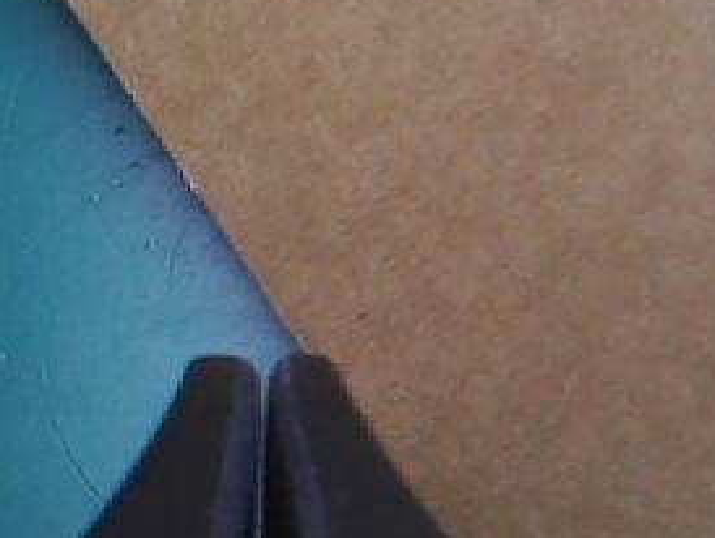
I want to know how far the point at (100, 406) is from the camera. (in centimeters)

24.9 cm.

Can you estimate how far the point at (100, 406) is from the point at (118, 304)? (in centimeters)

2.0 cm.

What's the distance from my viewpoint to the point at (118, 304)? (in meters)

0.253 m.

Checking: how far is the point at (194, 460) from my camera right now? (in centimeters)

9.8 cm.

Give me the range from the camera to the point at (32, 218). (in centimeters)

25.6 cm.

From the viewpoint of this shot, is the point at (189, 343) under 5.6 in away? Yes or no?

No.

